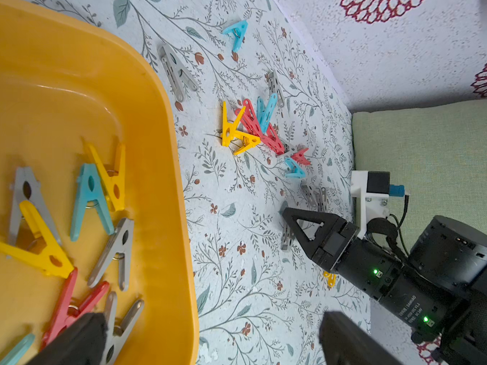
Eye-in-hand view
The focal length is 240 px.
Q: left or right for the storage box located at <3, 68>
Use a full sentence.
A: For alignment with the storage box located at <3, 68>, the direction of travel is left.
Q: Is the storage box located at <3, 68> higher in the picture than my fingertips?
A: Yes.
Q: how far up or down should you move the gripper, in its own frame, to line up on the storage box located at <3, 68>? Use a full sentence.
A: For the arm to point straight at the storage box located at <3, 68>, its up/down shift in the gripper's frame is 3.3 inches up.
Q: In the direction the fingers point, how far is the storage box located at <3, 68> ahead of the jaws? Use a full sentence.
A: Along the tool axis, the storage box located at <3, 68> sits beyond the tool tip by 4.4 inches.
